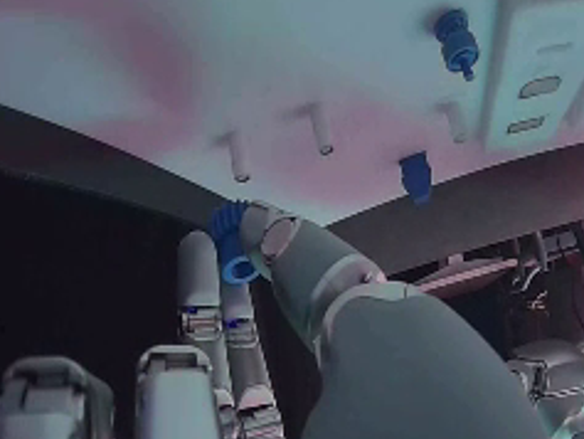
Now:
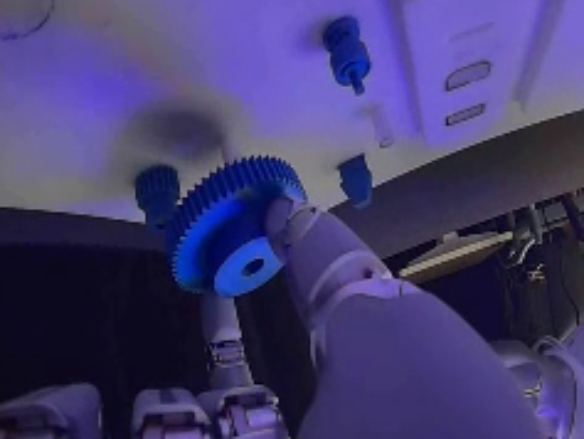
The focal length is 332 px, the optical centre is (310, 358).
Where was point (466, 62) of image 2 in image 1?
[542, 75]
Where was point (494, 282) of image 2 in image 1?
[495, 307]
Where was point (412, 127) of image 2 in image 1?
[481, 129]
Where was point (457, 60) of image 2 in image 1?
[536, 72]
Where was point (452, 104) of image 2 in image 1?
[518, 113]
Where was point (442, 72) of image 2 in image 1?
[521, 81]
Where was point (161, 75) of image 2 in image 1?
[285, 18]
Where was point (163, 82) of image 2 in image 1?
[284, 27]
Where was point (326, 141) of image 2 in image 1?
[396, 133]
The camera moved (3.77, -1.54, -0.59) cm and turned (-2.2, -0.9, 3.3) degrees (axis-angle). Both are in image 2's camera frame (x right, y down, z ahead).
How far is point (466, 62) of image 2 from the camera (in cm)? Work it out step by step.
Match in image 1: (542, 75)
Lens distortion: too large to triangulate
Estimated depth ~ 11.2 cm
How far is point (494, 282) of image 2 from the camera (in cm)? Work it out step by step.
Match in image 1: (495, 307)
Lens distortion: too large to triangulate
Estimated depth ~ 197.2 cm
